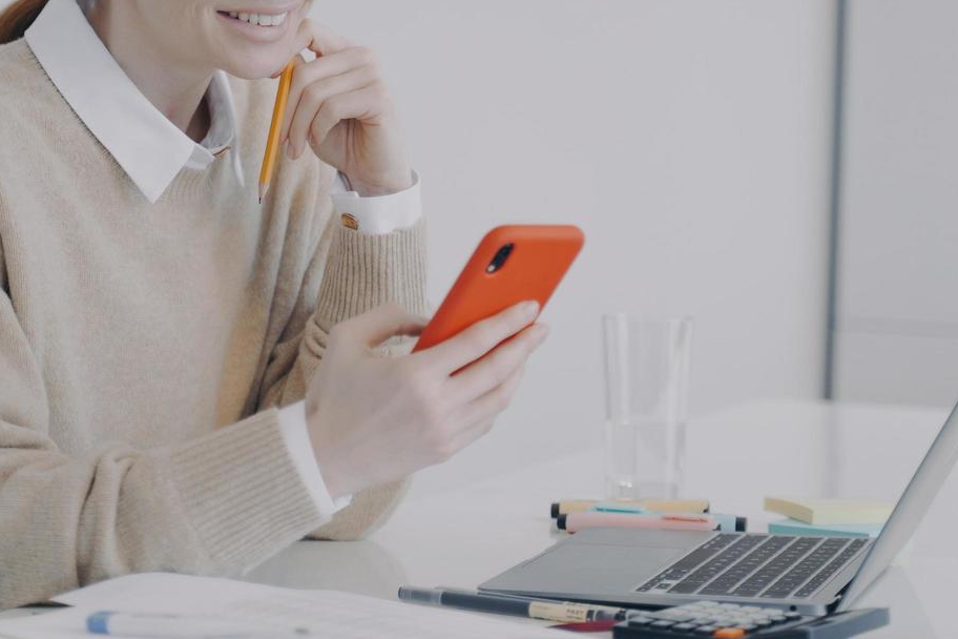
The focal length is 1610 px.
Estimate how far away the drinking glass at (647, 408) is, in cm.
141.9
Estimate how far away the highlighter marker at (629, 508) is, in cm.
135.6
